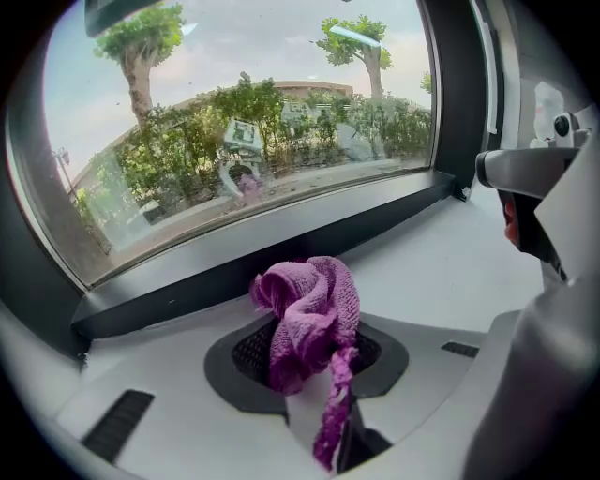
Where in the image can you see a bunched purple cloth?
[307,319]

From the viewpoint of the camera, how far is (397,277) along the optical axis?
0.454ft

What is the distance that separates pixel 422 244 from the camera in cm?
16.7

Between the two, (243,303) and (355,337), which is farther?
(243,303)

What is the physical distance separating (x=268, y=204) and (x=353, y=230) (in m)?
0.11

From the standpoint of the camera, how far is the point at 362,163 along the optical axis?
220mm

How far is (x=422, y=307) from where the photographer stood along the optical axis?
0.11 meters

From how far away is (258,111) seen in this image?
131 mm

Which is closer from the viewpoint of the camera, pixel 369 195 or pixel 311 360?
pixel 311 360

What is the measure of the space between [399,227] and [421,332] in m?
0.15

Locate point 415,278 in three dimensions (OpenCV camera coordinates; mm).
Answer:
(129, 45, 132)

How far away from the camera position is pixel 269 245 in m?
0.12

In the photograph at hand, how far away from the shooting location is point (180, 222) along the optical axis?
15.4 centimetres

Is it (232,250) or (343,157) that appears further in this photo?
(343,157)

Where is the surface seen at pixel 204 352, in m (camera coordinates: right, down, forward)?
(-0.092, 0.107, 0.097)

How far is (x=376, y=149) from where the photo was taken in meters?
0.22

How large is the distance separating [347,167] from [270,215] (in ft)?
0.50

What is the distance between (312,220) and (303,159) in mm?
100
